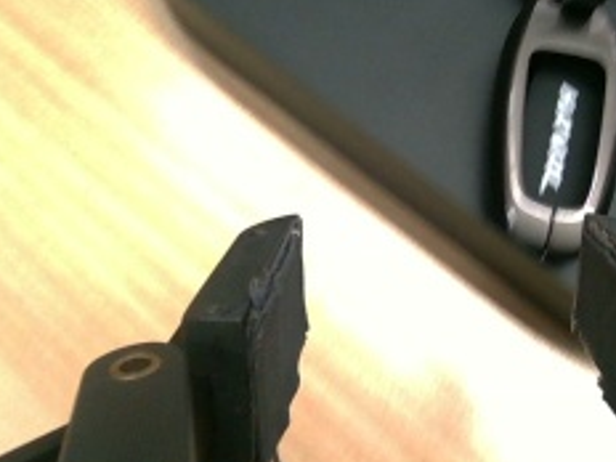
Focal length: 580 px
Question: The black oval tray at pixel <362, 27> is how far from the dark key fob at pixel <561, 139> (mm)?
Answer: 83 millimetres

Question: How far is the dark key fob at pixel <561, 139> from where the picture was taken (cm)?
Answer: 16.6 centimetres

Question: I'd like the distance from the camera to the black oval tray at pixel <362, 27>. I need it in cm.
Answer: 20.6 centimetres

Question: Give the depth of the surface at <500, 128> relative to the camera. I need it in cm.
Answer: 17.2 centimetres

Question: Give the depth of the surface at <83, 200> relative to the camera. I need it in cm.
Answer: 19.4 centimetres

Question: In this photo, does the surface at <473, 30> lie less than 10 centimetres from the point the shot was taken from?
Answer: no

